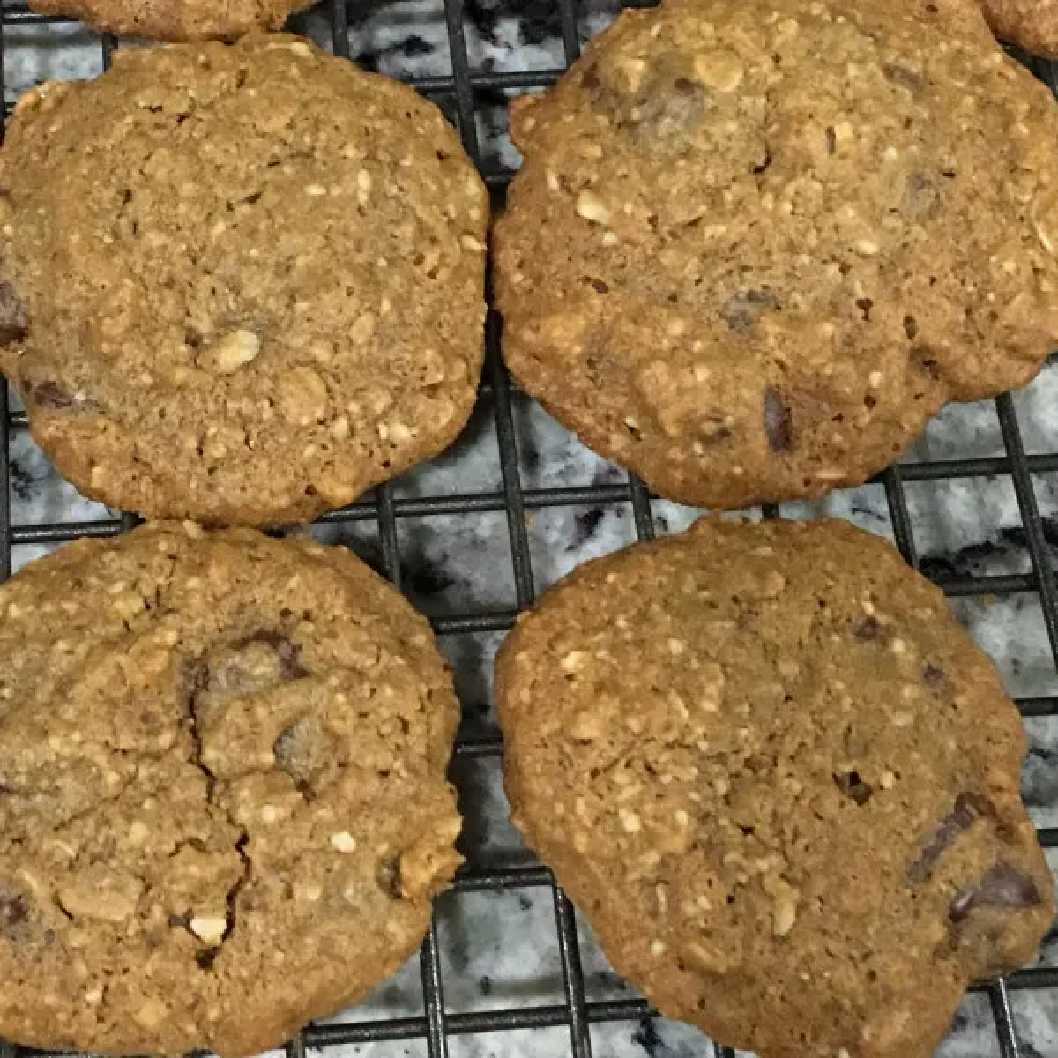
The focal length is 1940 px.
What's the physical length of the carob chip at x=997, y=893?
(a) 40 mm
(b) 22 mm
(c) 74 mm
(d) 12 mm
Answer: d
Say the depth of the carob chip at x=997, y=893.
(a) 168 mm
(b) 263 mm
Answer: b
